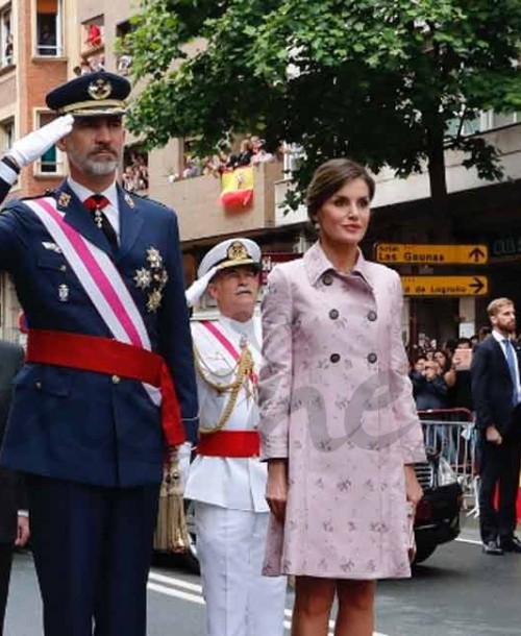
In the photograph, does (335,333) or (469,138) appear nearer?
(335,333)

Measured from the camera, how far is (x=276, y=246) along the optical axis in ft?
113

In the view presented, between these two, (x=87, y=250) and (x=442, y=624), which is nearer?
(x=87, y=250)

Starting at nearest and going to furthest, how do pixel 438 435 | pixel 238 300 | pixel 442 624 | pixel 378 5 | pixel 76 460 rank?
pixel 76 460 → pixel 238 300 → pixel 442 624 → pixel 438 435 → pixel 378 5

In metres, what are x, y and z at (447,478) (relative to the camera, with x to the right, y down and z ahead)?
(1.46, 1.25, 13.30)

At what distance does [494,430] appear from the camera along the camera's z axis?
14492 mm

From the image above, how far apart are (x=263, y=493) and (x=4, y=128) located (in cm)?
4293

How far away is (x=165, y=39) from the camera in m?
24.3

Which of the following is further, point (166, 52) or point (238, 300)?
point (166, 52)

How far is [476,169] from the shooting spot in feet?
82.6

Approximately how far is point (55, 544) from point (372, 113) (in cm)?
1822

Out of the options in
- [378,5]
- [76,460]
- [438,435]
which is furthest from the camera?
[378,5]

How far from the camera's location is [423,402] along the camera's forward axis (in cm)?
1922

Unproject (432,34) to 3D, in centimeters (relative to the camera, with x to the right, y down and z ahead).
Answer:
(220, -361, 2183)

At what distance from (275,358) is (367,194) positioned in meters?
0.66

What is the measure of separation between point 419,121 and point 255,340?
16032 millimetres

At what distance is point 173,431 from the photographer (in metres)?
5.44

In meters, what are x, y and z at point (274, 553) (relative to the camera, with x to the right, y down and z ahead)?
(0.05, 0.80, 5.84)

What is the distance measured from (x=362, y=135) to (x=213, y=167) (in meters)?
11.5

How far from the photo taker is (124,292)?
5359 millimetres

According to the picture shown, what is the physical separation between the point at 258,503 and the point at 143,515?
1.80 metres

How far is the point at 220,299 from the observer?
24.5ft

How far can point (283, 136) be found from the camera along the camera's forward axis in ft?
79.3
